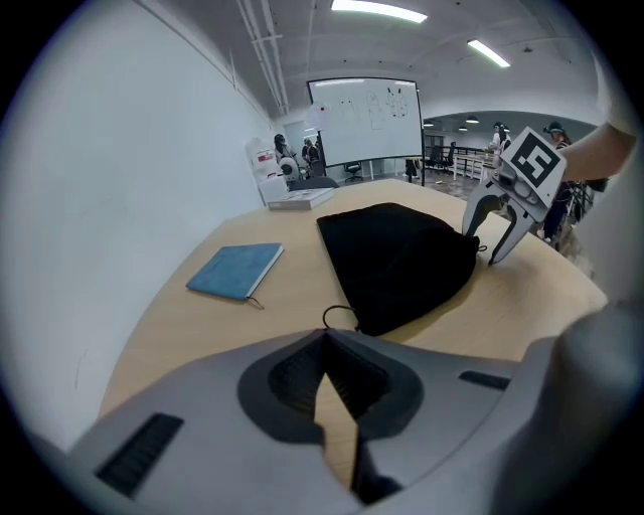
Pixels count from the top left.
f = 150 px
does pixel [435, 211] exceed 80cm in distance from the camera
No

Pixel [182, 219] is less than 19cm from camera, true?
No

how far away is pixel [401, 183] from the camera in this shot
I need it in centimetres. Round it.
62cm

